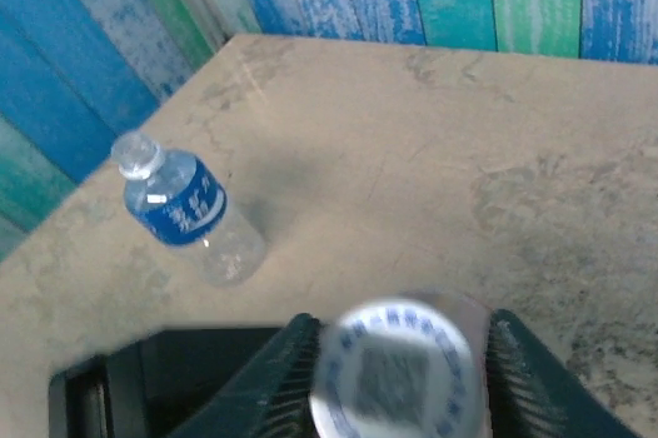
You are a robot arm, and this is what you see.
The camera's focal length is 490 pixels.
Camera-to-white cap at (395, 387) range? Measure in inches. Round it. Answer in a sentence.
As far as I can tell, the white cap at (395, 387) is 3 inches from the camera.
